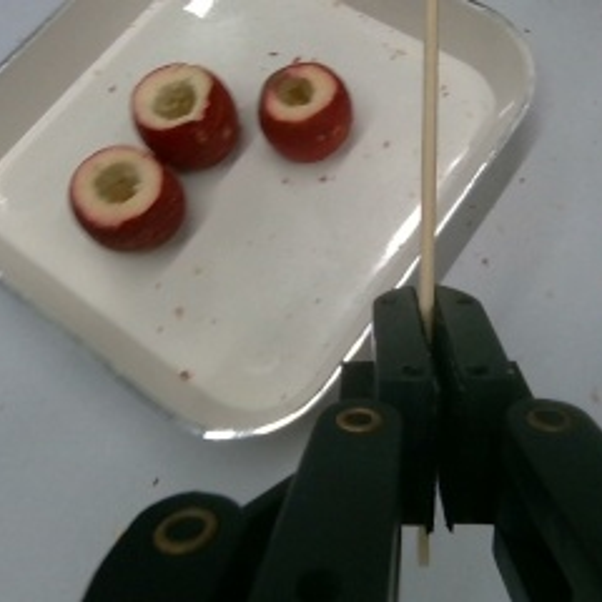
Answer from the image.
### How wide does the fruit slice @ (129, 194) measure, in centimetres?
3.1

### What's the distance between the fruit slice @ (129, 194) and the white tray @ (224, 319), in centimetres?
4.6

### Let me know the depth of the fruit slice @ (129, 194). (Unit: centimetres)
15.8

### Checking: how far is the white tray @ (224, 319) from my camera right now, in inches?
6.2

